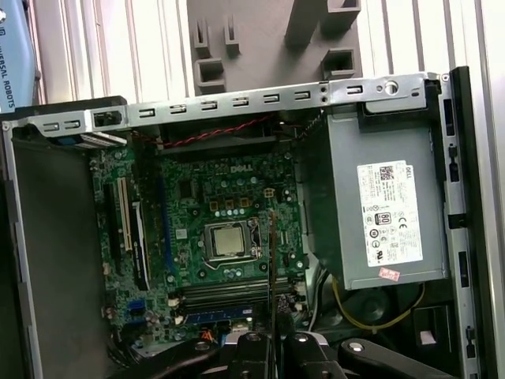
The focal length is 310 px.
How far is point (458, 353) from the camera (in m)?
0.234
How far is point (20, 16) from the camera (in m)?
0.351
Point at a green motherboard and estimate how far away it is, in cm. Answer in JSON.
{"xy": [183, 227], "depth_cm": 37.7}
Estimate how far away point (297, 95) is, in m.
0.220
